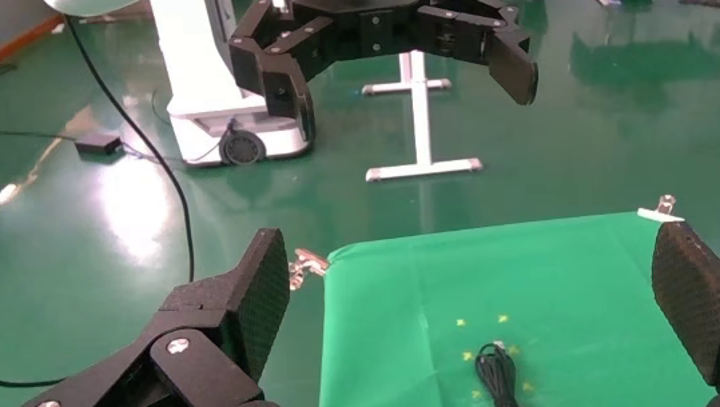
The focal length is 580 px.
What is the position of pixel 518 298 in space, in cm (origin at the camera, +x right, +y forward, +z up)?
(22.8, 81.0, -13.6)

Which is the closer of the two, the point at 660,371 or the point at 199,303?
the point at 199,303

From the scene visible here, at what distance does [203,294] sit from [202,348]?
2.0 cm

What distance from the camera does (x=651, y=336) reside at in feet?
2.364

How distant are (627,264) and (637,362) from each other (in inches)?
7.80

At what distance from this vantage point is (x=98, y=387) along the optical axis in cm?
9.7

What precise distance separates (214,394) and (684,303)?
10.1 cm

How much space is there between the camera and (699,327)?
0.382ft

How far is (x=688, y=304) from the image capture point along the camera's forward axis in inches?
4.77

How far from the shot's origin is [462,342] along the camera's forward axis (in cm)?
75.5

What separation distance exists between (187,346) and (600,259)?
859 millimetres

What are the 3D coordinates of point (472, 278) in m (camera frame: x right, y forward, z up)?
(0.169, 0.858, -0.112)

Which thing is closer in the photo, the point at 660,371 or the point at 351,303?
the point at 660,371

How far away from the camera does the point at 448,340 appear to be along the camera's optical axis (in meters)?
0.761

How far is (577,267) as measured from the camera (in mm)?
851

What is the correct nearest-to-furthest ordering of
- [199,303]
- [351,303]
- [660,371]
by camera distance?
[199,303] → [660,371] → [351,303]

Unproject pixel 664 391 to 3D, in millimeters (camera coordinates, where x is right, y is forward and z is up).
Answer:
(362, 648, -224)

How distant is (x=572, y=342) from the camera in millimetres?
731

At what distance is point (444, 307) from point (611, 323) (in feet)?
0.752

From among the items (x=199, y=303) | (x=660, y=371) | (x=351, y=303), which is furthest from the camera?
(x=351, y=303)

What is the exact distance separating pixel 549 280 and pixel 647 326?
15.1cm

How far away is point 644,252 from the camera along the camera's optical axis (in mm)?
863
